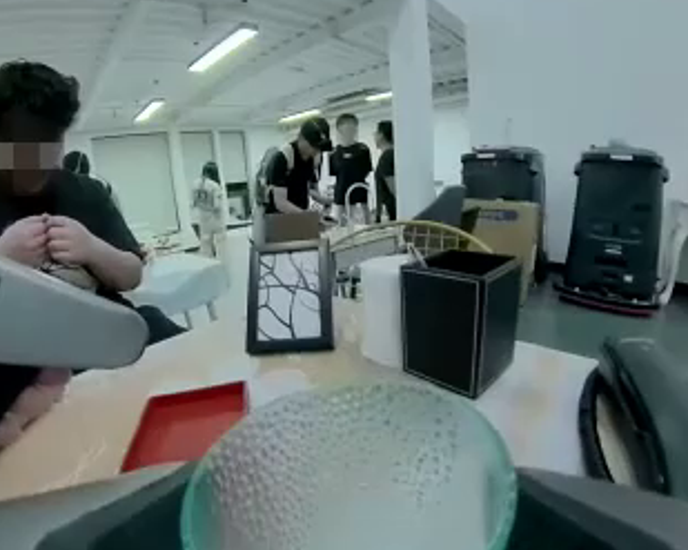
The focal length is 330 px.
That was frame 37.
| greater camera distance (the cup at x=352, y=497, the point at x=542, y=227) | the point at x=542, y=227 |
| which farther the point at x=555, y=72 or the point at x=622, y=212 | the point at x=555, y=72 |
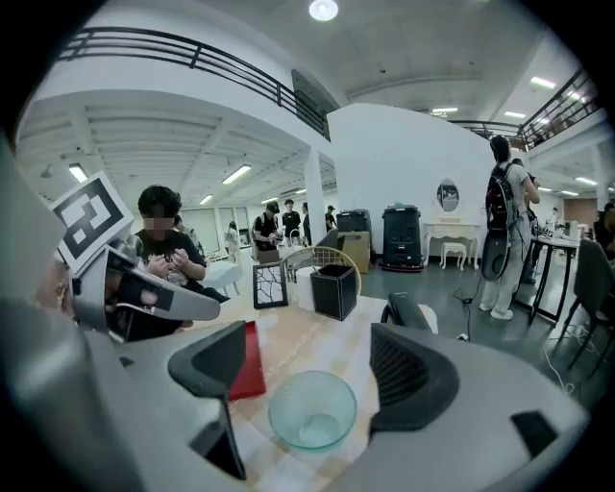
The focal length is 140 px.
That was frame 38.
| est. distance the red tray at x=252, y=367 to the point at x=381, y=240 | 286.4 cm |
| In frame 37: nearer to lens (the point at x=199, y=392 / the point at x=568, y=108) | the point at x=199, y=392 |
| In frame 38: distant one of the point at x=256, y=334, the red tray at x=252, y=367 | the point at x=256, y=334 |
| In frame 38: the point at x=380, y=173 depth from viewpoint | 244.8 cm |
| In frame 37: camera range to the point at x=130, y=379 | 36.3 cm |
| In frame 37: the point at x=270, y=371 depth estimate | 36.6 cm |
